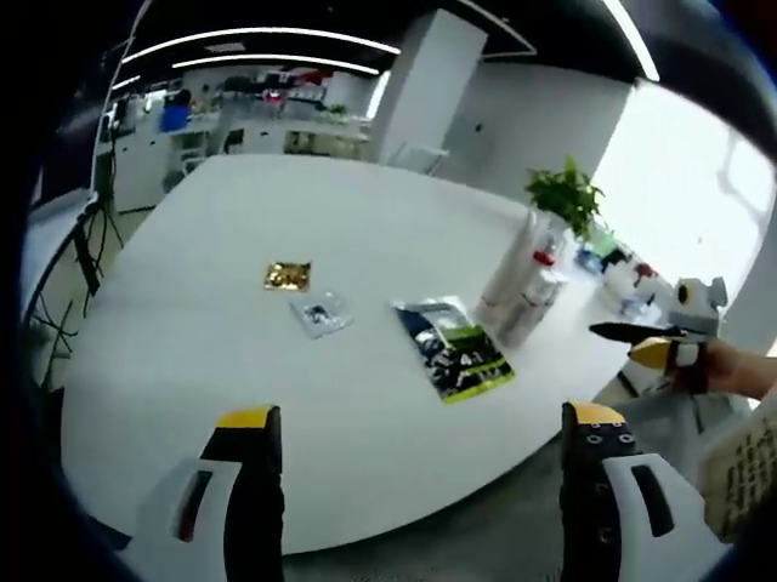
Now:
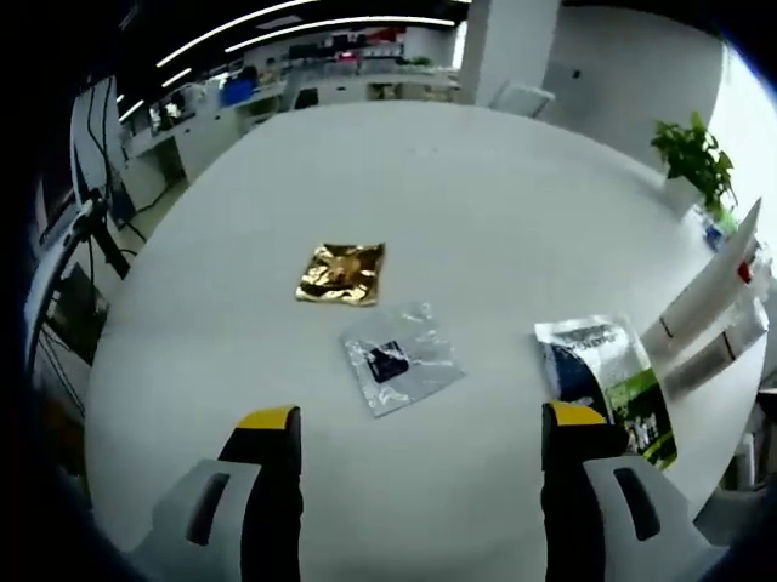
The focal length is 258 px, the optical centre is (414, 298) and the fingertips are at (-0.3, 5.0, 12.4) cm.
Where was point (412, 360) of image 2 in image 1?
[330, 314]
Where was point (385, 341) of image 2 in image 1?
[315, 305]
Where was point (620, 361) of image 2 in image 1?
[453, 319]
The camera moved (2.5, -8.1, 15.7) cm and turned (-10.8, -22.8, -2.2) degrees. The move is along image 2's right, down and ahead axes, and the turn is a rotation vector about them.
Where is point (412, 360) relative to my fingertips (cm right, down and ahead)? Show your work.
Same point in image 1: (330, 314)
Lens distortion: small
With the camera's turn undone = (330, 314) rotated by (10.8, 22.8, 2.2) degrees = (436, 264)
Shift in y = 264 − 360 = -96 px
Pixels from centre = 264 − 298 = -34 px
Depth = (focal length × move down − pixels from centre × move ahead) / shift = (258 × (-8.1) − (-34) × 15.7) / (-96) = (-2089.8 − (-533.8)) / (-96) = -1556 / (-96) = 16.2 cm
Right of the camera = (x − centre x) × depth / focal length = (412 − 414) × 16.2 / 258 = -0.1 cm
Down from the camera = (y − centre y) × depth / focal length = (360 − 298) × 16.2 / 258 = 3.9 cm
From the fingertips = (right, down, depth) − fingertips = (-0.1, 3.9, 16.2) − (-0.3, 5.0, 12.4) = (0.2, -1.1, 3.8) cm
Is that point where the fingertips would close? no
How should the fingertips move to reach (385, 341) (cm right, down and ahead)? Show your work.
Same point in image 1: (315, 305)
Lens distortion: small
With the camera's turn undone = (315, 305) rotated by (10.8, 22.8, 2.2) degrees = (423, 255)
Shift in y = 255 − 341 = -86 px
Pixels from centre = 255 − 298 = -43 px
Depth = (focal length × move down − pixels from centre × move ahead) / shift = (258 × (-8.1) − (-43) × 15.7) / (-86) = (-2089.8 − (-675.1)) / (-86) = -1414.7 / (-86) = 16.4 cm
Right of the camera = (x − centre x) × depth / focal length = (385 − 414) × 16.4 / 258 = -1.8 cm
Down from the camera = (y − centre y) × depth / focal length = (341 − 298) × 16.4 / 258 = 2.7 cm
From the fingertips = (right, down, depth) − fingertips = (-1.8, 2.7, 16.4) − (-0.3, 5.0, 12.4) = (-1.5, -2.3, 4.0) cm
Is that point where the fingertips would close? no
